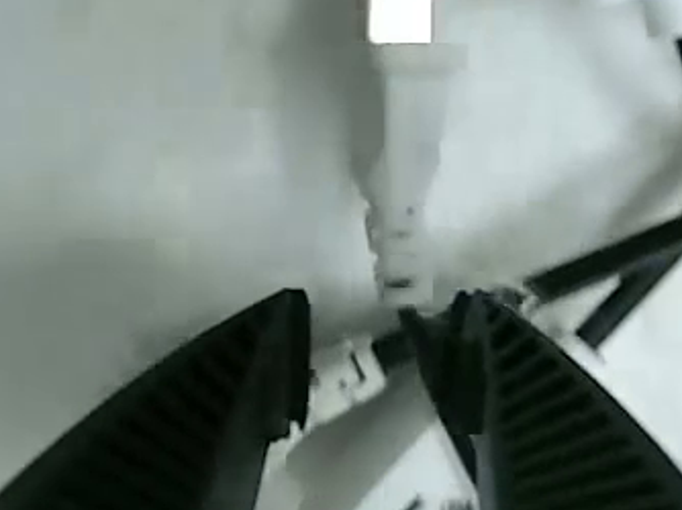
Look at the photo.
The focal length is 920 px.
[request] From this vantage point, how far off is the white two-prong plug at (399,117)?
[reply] Somewhere near 138 millimeters.
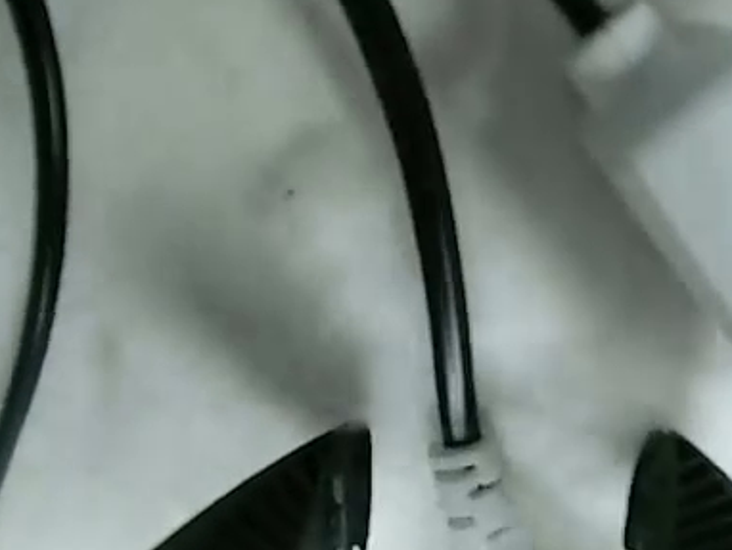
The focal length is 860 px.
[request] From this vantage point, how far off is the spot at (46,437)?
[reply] Somewhere near 126 millimeters.
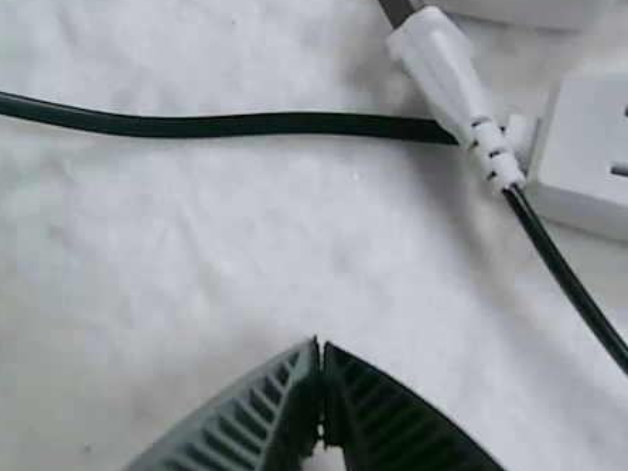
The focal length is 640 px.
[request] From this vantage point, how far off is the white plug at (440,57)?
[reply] Somewhere near 132 millimeters.
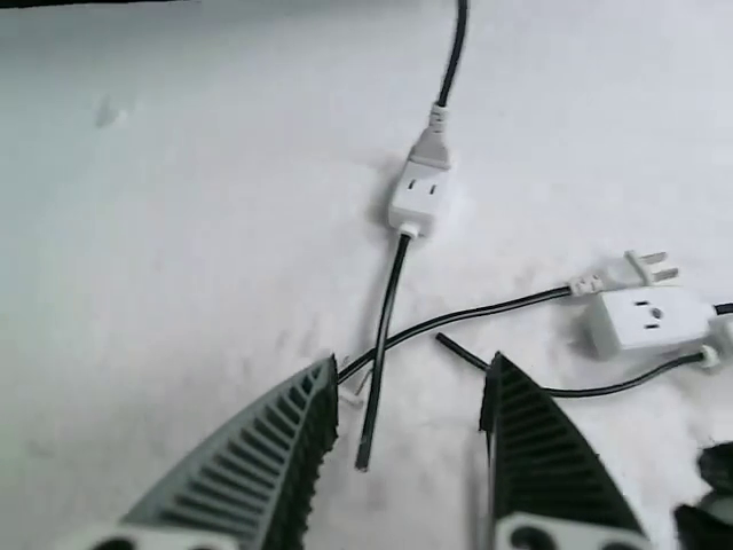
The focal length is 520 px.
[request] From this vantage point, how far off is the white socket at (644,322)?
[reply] Somewhere near 233 millimeters.
